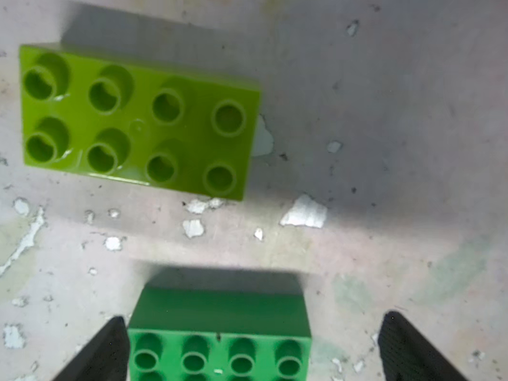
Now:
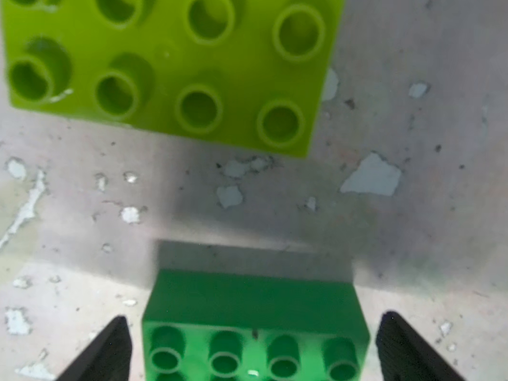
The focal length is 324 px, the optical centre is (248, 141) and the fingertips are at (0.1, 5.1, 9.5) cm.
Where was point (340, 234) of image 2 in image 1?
[283, 258]
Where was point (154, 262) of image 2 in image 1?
[132, 283]
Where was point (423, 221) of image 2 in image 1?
[348, 247]
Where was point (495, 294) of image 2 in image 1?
[413, 308]
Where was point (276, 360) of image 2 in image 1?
[235, 357]
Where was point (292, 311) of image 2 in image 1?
[250, 319]
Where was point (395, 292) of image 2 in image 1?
[332, 306]
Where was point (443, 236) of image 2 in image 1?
[365, 259]
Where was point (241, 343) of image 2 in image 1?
[208, 346]
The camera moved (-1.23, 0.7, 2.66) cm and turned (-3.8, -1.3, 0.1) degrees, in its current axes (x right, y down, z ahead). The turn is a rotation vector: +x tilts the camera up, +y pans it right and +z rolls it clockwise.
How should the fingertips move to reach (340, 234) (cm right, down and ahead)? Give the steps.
Same point in image 1: (283, 258)
Lens distortion: small
Without the rotation = (283, 258) rotated by (3.8, 1.3, -0.1) degrees = (290, 234)
Disparity in x = 290 - 340 = -50 px
Pixels from centre = 290 - 248 = 42 px
Depth = (focal length * move right - pixels from centre * move ahead) / disparity = (324 * (-1.23) - 42 * 2.66) / (-50) = (-398.52 - 111.72) / (-50) = -510.24 / (-50) = 10.2 cm
Right of the camera ~ 2.9 cm
Down from the camera ~ 2.7 cm
Offset = (right, down, depth) - fingertips = (2.9, 2.7, 10.2) - (0.1, 5.1, 9.5) = (2.8, -2.4, 0.7) cm
Between the fingers? no
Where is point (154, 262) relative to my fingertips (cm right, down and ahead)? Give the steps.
Same point in image 1: (132, 283)
Lens distortion: small
Without the rotation = (132, 283) rotated by (3.8, 1.3, -0.1) degrees = (143, 257)
Disparity in x = 143 - 154 = -11 px
Pixels from centre = 143 - 248 = -105 px
Depth = (focal length * move right - pixels from centre * move ahead) / disparity = (324 * (-1.23) - (-105) * 2.66) / (-11) = (-398.52 - (-279.3)) / (-11) = -119.22 / (-11) = 10.8 cm
Right of the camera ~ -3.2 cm
Down from the camera ~ 3.8 cm
Offset = (right, down, depth) - fingertips = (-3.2, 3.8, 10.8) - (0.1, 5.1, 9.5) = (-3.3, -1.3, 1.3) cm
Between the fingers? no
